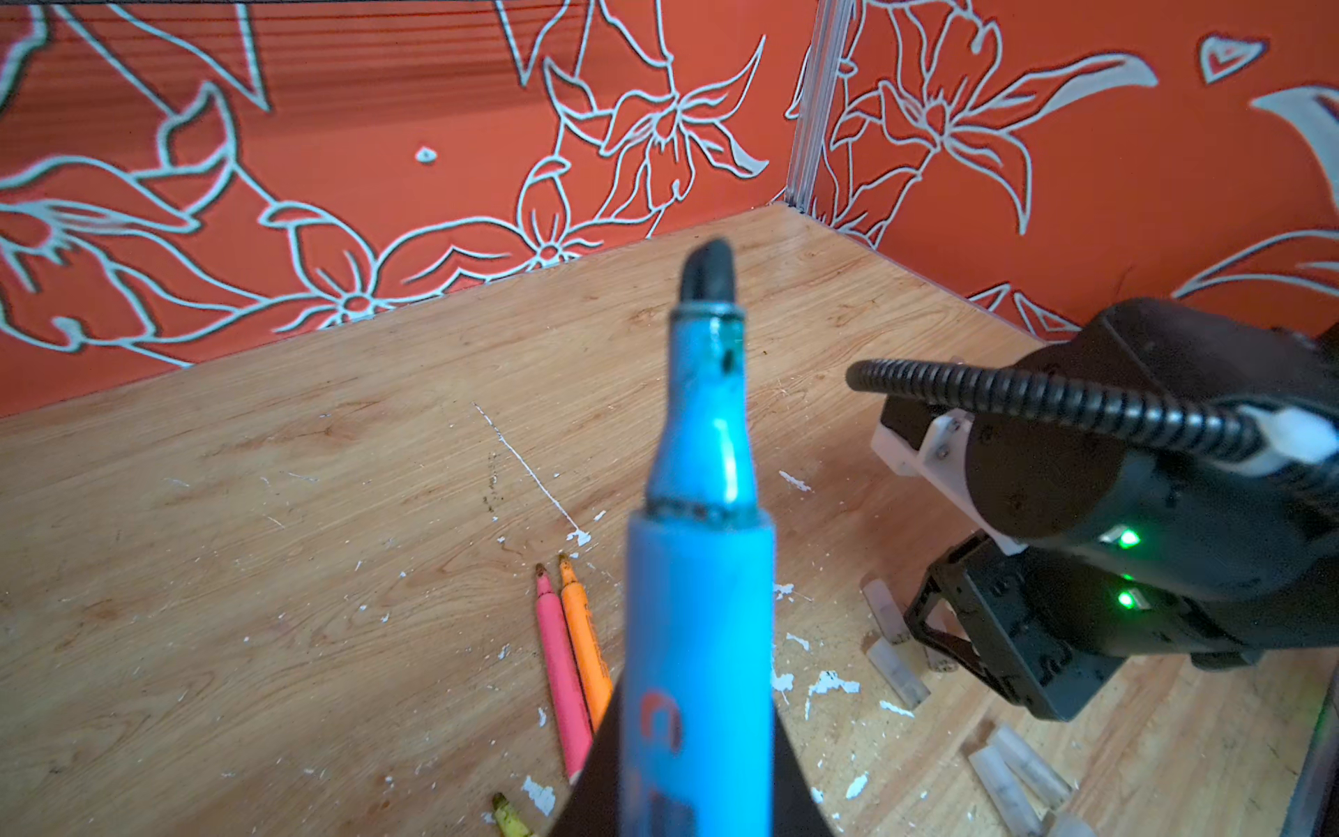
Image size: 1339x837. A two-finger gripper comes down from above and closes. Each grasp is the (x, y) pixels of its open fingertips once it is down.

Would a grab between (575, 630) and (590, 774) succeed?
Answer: No

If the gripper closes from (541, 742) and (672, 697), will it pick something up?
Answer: No

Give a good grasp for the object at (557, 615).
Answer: [[527, 661], [614, 628]]

